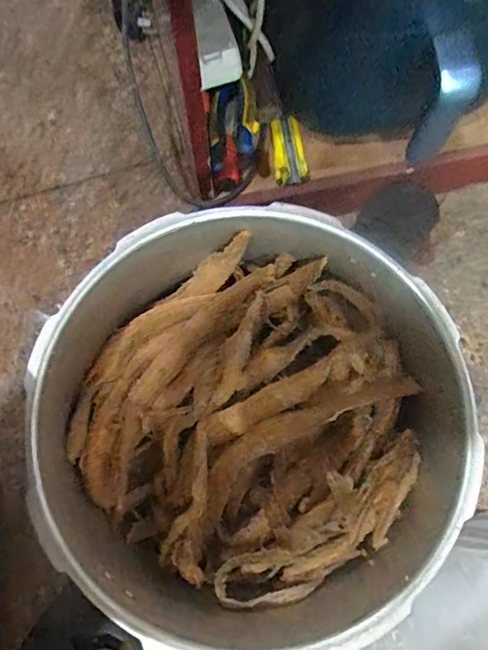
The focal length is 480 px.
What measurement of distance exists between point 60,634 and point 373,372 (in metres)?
0.330

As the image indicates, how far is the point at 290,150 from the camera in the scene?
21.62 inches

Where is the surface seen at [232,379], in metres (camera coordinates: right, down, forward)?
(-0.012, 0.056, 0.496)

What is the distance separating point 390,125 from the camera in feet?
1.804

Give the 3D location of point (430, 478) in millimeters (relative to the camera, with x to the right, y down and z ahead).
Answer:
(166, 137, 429)

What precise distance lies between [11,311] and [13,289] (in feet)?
0.104

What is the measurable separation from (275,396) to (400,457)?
0.414 feet

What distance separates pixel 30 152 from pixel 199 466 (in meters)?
0.496

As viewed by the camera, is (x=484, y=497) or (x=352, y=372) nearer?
(x=352, y=372)

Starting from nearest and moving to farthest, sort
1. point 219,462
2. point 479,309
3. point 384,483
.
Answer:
point 384,483 → point 219,462 → point 479,309

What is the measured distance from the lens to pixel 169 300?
505 millimetres

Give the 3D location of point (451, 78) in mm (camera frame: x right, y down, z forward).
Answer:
(174, -207, 404)

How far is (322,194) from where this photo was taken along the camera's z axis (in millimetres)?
569

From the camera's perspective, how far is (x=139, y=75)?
707mm

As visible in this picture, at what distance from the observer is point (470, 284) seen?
623 mm

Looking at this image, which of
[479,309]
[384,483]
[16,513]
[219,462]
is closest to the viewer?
[384,483]

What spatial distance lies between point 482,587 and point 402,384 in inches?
7.18

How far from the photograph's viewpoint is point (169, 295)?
51.7cm

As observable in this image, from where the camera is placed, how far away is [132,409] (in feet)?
1.536

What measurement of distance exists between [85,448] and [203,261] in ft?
0.688

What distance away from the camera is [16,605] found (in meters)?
0.521

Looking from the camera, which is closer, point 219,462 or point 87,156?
point 219,462

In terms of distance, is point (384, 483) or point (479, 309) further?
point (479, 309)
